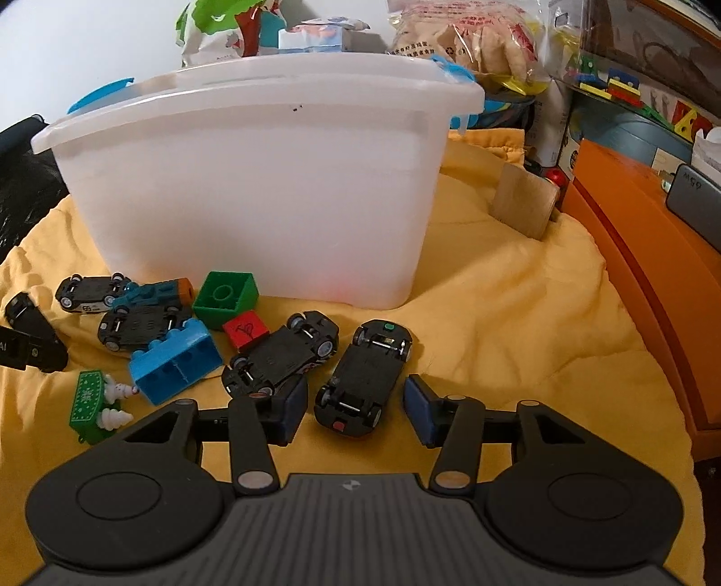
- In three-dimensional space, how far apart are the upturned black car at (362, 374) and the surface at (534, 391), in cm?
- Around 9.2 centimeters, point to point.
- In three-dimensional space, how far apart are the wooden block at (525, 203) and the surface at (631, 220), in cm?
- Around 10.7 centimeters, point to point.
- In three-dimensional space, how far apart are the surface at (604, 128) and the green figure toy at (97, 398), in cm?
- Around 59.5 centimeters, point to point.
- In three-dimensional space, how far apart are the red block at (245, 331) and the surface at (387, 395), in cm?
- Around 8.2 centimeters, point to point.
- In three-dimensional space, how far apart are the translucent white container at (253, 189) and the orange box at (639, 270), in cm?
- Around 27.0 centimeters, point to point.
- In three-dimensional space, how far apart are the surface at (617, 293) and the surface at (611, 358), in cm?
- Around 7.1 centimeters, point to point.
